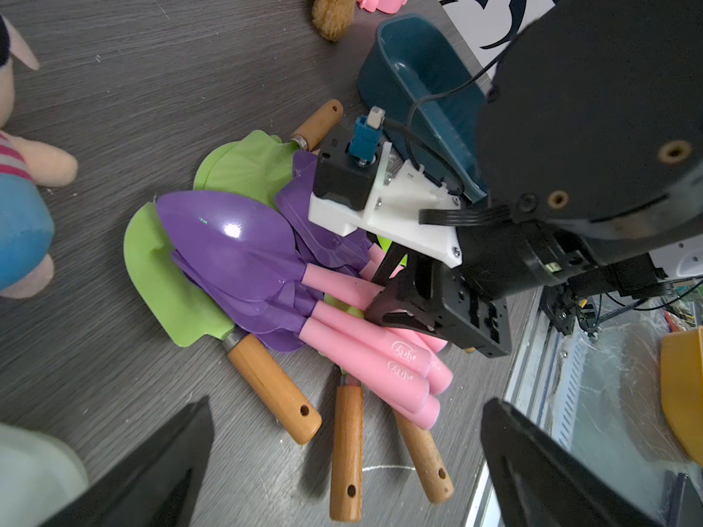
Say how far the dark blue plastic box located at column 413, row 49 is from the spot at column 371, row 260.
0.314 metres
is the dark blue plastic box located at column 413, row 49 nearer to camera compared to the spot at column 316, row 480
no
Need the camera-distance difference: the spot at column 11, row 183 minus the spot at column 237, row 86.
-0.145 metres
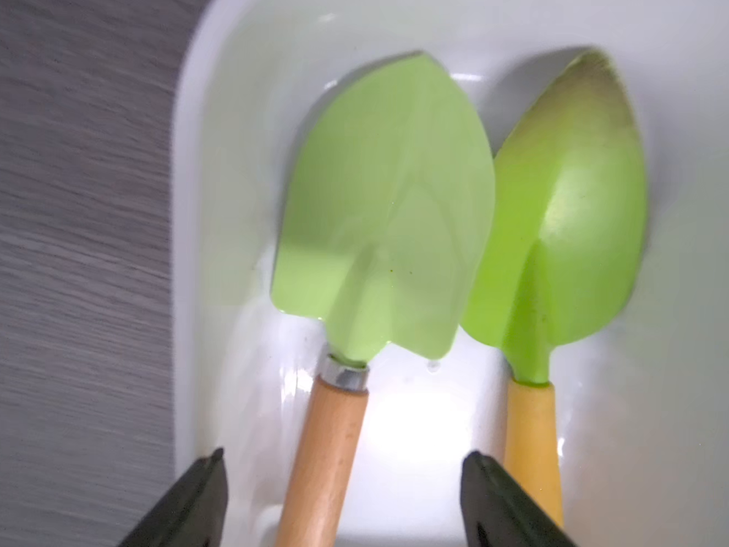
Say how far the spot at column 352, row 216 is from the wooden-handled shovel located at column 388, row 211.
0.012 metres
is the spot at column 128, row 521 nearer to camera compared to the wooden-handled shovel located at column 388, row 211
no
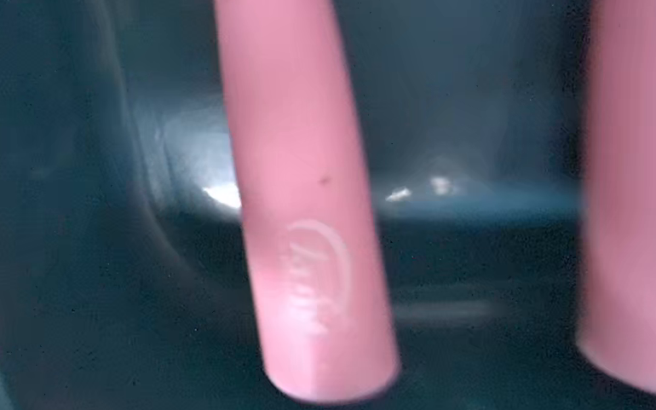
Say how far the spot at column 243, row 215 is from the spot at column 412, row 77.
0.047 metres
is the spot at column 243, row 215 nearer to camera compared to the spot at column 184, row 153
yes
